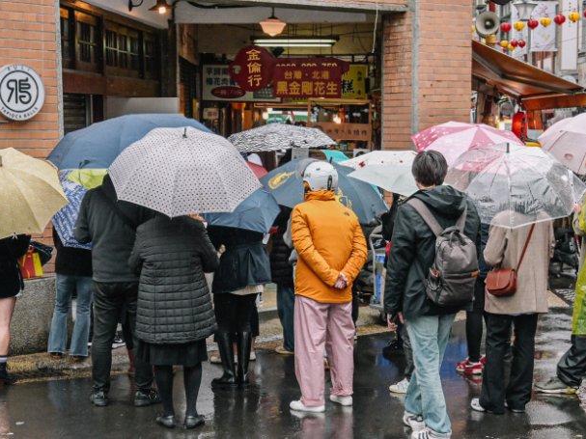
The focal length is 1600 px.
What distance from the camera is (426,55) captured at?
830 inches

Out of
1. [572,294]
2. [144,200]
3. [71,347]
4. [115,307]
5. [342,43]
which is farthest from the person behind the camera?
[342,43]

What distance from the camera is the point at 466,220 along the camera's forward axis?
450 inches

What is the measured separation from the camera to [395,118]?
2143 cm

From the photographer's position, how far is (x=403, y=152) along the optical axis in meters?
15.9

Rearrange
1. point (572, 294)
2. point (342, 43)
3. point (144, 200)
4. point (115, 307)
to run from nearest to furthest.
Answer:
point (144, 200) → point (115, 307) → point (572, 294) → point (342, 43)

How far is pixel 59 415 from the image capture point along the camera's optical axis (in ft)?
41.4

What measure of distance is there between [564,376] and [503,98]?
108 feet

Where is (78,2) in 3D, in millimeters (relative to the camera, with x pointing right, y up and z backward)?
(-2672, 2708, -19926)

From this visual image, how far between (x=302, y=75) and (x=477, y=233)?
56.4 ft

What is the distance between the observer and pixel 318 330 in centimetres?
1262

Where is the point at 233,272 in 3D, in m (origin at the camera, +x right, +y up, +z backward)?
(-0.51, -0.45, -13.57)

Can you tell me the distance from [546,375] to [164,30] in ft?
39.7

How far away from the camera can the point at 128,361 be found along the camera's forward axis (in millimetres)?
15500

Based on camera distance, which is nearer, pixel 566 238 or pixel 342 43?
pixel 566 238

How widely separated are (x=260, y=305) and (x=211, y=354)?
9.84ft

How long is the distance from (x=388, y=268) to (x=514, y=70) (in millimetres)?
15498

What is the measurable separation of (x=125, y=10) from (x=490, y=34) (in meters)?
8.18

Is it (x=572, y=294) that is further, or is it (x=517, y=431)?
(x=572, y=294)

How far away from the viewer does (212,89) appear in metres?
30.3

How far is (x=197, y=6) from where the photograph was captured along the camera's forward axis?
2416 centimetres

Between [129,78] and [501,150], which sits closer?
[501,150]

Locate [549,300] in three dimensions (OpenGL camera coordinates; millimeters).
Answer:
(3518, -1111, -21884)
